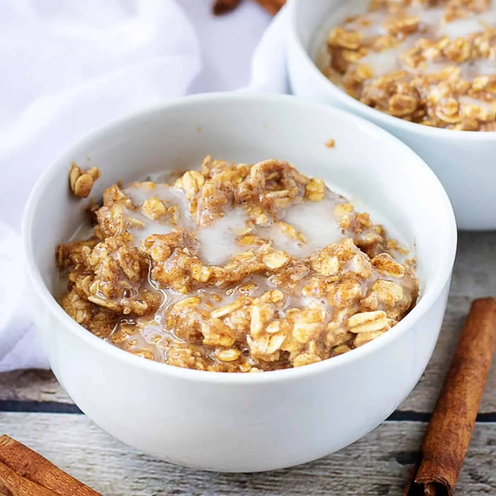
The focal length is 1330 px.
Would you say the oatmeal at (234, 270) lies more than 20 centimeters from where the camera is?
Yep
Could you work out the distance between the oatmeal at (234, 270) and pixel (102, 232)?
5.0 centimeters
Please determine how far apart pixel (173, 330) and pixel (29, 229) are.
5.4 centimeters
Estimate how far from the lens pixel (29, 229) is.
39.8 centimeters
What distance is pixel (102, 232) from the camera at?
42.1 centimeters
